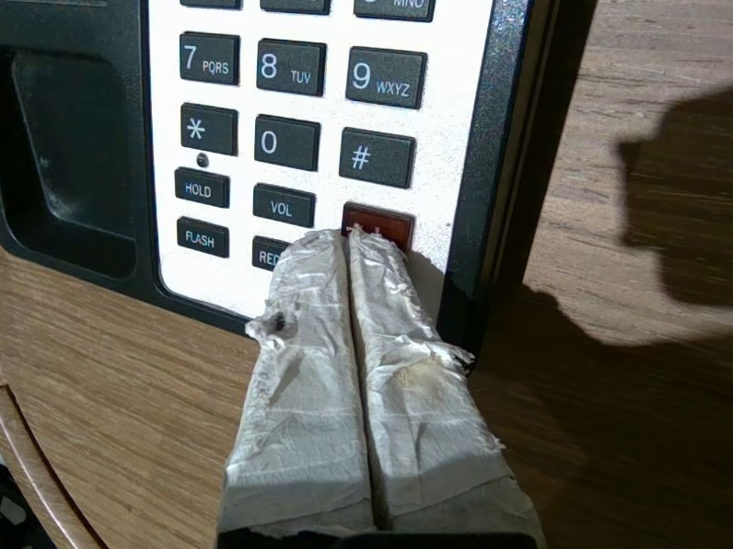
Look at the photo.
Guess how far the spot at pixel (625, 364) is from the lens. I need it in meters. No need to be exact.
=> 0.14 meters
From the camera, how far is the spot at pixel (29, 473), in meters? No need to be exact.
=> 0.24 meters
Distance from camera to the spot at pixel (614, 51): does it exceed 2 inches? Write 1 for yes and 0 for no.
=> 1
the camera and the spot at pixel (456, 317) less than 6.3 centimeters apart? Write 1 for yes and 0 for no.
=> 0
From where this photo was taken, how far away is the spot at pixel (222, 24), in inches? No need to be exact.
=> 5 inches
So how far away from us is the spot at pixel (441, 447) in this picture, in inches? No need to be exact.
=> 3 inches
